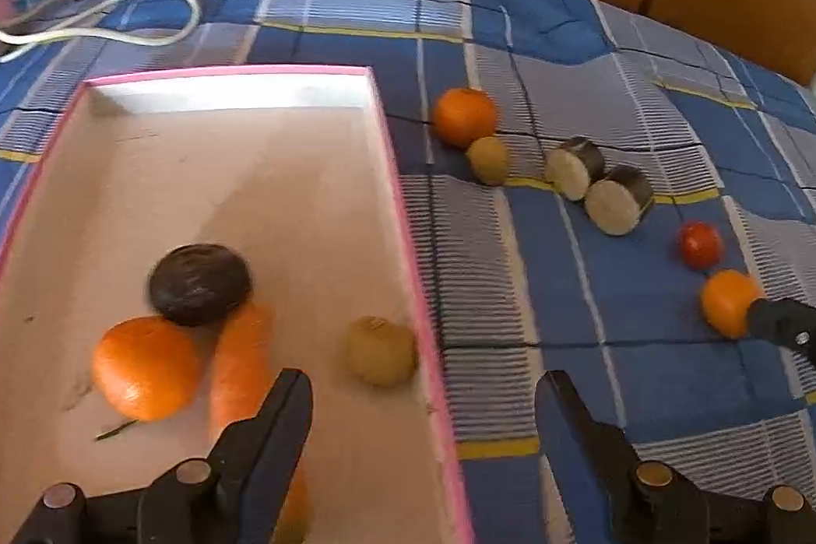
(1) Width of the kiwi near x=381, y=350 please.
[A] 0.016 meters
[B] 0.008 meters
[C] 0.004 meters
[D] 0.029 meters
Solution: [D] 0.029 meters
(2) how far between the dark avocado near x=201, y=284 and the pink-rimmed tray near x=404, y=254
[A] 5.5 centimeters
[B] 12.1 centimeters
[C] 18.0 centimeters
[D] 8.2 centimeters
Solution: [D] 8.2 centimeters
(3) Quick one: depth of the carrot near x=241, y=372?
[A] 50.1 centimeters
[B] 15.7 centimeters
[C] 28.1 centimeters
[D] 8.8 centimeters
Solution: [B] 15.7 centimeters
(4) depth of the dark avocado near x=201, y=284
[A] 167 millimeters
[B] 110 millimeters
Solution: [A] 167 millimeters
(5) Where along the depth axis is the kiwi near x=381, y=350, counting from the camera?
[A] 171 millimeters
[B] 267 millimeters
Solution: [A] 171 millimeters
